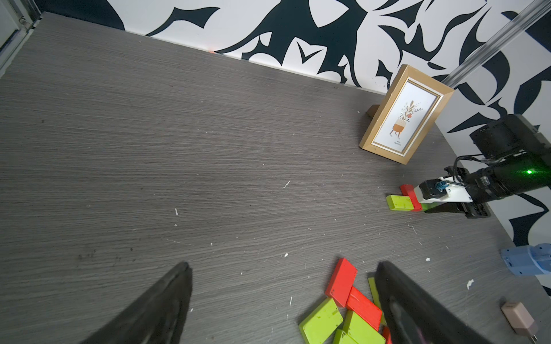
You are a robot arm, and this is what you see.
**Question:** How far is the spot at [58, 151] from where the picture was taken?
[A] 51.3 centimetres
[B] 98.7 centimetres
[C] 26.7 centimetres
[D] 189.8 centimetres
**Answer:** [C]

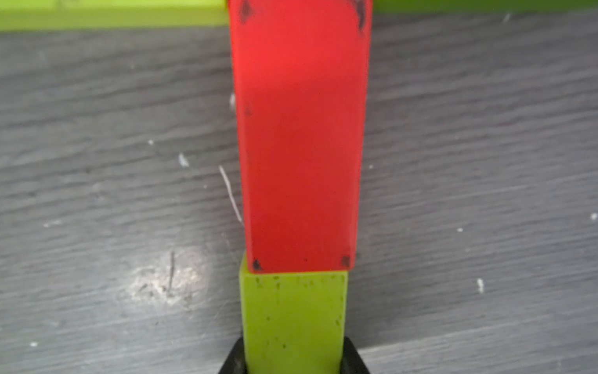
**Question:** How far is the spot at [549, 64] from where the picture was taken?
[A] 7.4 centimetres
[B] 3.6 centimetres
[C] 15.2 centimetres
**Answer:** [A]

